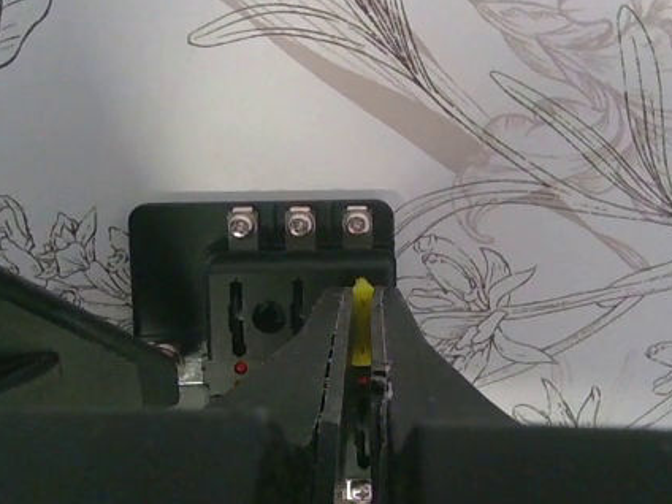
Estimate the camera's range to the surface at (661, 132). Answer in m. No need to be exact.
Approximately 0.17 m.
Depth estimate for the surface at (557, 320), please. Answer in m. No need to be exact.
Approximately 0.18 m.
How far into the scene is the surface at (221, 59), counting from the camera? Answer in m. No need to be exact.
Approximately 0.17 m.
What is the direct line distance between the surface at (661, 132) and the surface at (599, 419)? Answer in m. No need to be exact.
Approximately 0.09 m.
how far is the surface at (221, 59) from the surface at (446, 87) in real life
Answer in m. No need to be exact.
Approximately 0.06 m.
